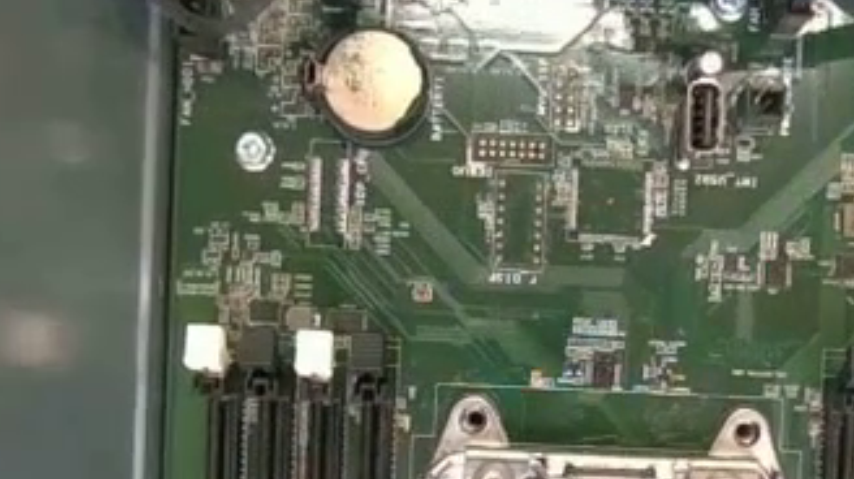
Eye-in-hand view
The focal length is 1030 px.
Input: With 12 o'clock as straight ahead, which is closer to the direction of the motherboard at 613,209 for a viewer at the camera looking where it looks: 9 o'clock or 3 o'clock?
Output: 3 o'clock
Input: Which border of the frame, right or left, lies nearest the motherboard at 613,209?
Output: right
